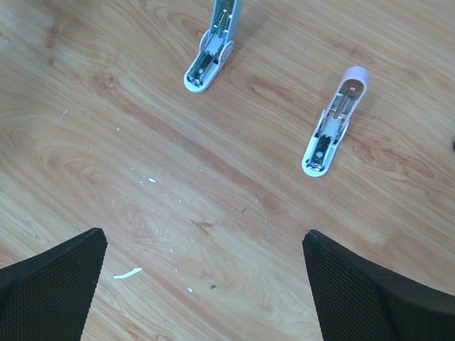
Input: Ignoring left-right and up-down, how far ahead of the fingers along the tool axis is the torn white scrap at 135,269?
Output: Still 9.9cm.
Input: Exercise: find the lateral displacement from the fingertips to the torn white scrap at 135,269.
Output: 8.4cm to the left, approximately.
